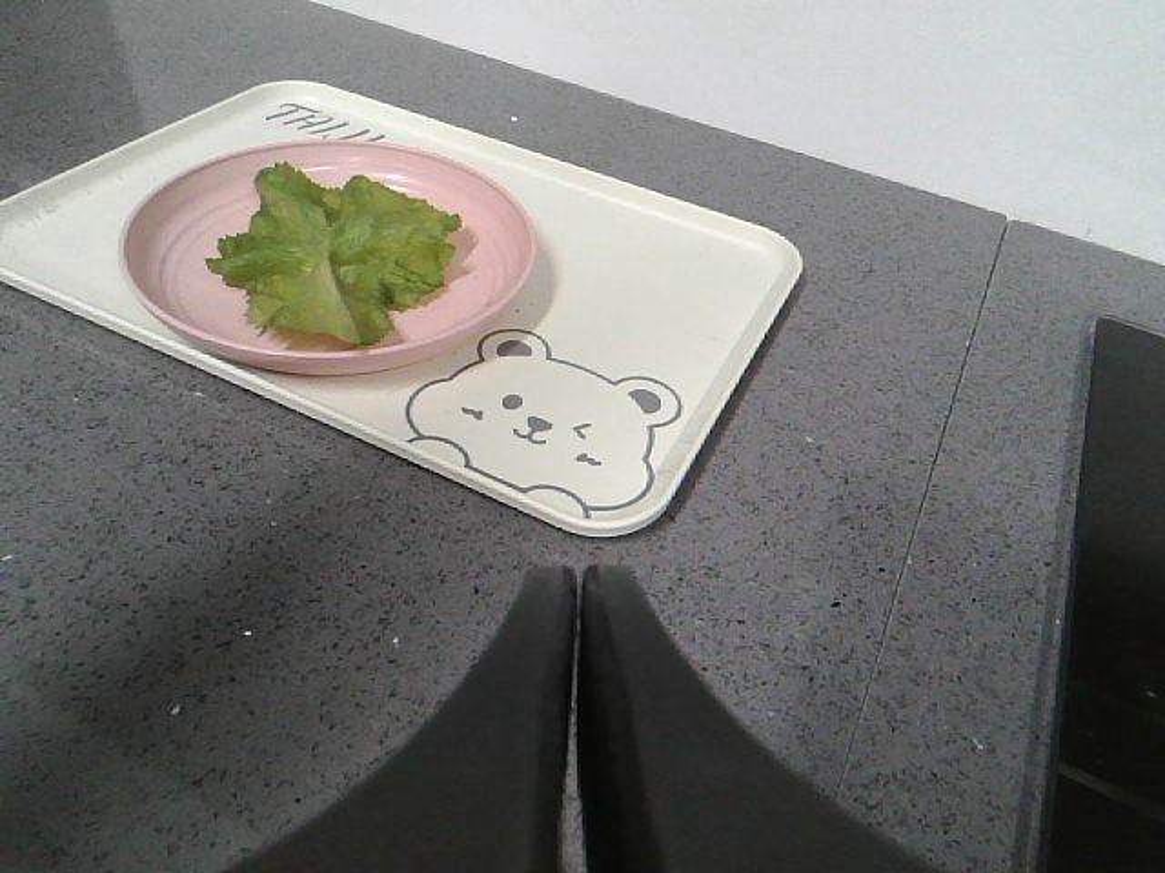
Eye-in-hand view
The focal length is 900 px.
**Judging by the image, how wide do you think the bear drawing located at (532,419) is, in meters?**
Looks like 0.105 m.

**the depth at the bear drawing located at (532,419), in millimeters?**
411 mm from the camera.

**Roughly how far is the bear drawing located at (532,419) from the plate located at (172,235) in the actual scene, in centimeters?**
I'd say 21.6 cm.

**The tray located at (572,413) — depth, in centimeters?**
Depth: 41.7 cm.

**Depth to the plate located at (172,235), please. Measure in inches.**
About 18.3 in from the camera.

